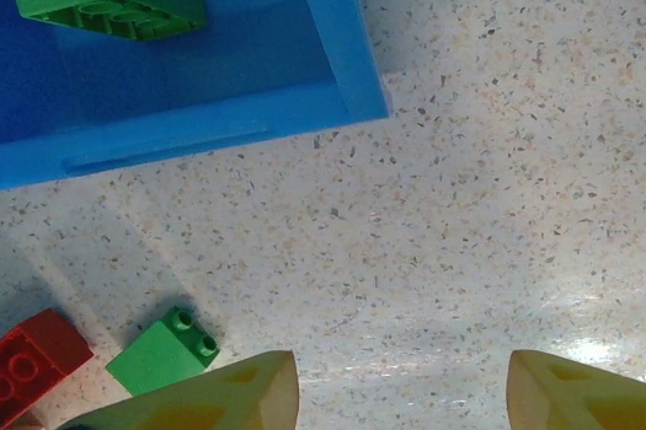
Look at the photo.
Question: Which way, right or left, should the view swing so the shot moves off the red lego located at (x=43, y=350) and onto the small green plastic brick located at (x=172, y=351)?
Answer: right

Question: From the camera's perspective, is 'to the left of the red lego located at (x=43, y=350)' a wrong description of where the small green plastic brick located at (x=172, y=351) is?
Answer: yes

